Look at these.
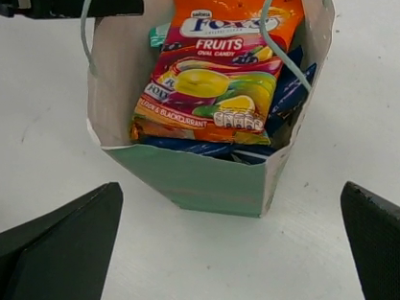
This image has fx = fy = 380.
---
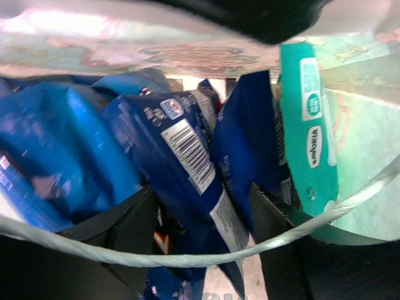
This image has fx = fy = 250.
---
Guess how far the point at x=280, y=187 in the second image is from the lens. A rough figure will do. About 13 cm from the camera.
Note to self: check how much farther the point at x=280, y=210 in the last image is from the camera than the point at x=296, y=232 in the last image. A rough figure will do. I'd say 2 cm.
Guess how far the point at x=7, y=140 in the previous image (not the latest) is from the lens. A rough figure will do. I'd say 56 cm.
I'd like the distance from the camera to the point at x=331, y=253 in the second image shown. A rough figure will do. Its depth is about 5 cm.
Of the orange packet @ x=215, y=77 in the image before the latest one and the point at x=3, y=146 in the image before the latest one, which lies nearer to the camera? The orange packet @ x=215, y=77 in the image before the latest one is closer.
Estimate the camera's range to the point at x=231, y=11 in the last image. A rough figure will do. Roughly 4 cm.
